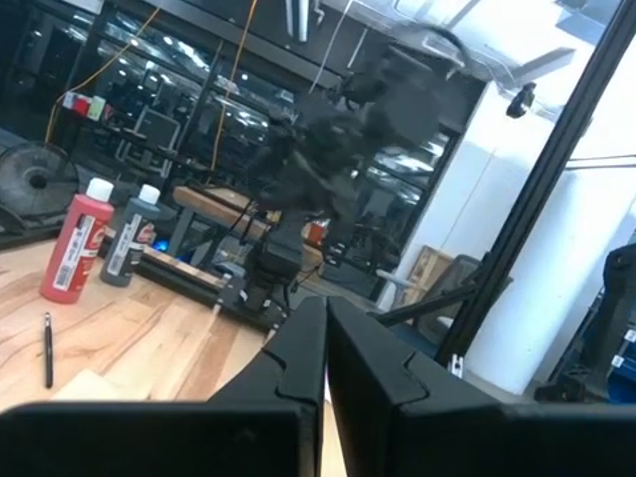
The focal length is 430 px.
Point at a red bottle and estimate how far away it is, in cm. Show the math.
Position in the image: (91, 211)
Edge pixels: (55, 302), (103, 180)
Span in the image = √((103 − 55)² + (302 − 180)²) = 131 px
True span ≈ 16.8 cm
Depth = focal length × true span / span in the image = 430 × 16.8 / 131 = 55.1 cm
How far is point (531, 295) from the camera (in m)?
3.59
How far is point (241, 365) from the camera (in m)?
0.61
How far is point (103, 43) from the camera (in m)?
4.13
